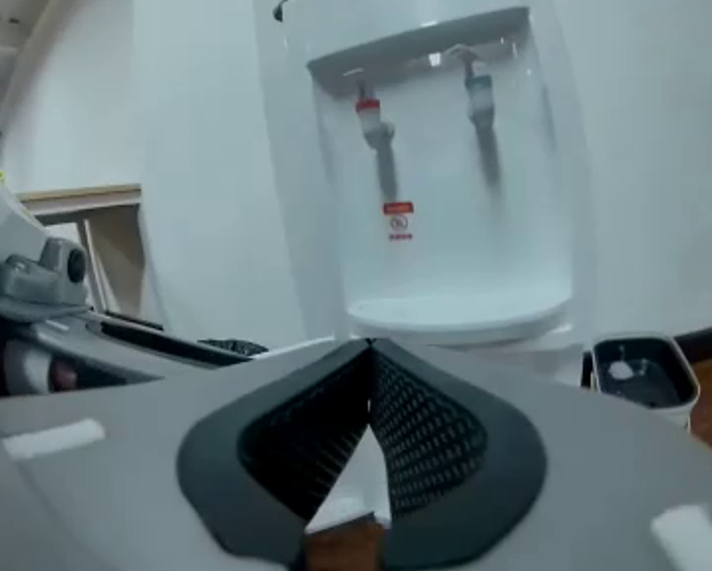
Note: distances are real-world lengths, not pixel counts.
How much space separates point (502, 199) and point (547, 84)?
0.393 ft

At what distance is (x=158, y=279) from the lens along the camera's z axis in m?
0.814

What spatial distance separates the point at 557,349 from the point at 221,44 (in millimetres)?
786

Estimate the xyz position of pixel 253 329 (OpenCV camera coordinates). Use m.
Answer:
(-0.232, 0.105, 0.693)

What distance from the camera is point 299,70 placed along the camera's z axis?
26.3 centimetres

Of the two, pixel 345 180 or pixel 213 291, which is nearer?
pixel 345 180

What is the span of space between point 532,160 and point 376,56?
0.191 m

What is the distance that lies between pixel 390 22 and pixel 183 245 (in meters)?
0.703

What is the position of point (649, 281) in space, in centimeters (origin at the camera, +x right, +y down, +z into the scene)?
(63.4, 3.7, 50.1)

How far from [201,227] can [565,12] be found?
94.0cm

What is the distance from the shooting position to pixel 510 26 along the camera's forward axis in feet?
0.612

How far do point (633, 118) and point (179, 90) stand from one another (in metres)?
1.022

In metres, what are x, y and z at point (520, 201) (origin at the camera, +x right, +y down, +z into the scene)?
(0.162, -0.075, 0.261)

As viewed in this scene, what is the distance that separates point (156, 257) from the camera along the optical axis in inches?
30.86

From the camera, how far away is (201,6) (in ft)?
1.516

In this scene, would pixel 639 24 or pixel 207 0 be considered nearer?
pixel 639 24

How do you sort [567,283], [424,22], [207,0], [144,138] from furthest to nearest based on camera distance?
1. [144,138]
2. [207,0]
3. [567,283]
4. [424,22]

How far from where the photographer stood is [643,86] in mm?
357

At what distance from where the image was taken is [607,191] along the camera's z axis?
0.472 meters

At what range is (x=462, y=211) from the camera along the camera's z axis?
0.289 metres

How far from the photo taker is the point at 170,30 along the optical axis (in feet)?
1.691

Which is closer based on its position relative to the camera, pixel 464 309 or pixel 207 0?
pixel 464 309

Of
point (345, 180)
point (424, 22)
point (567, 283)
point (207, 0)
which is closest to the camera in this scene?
point (424, 22)
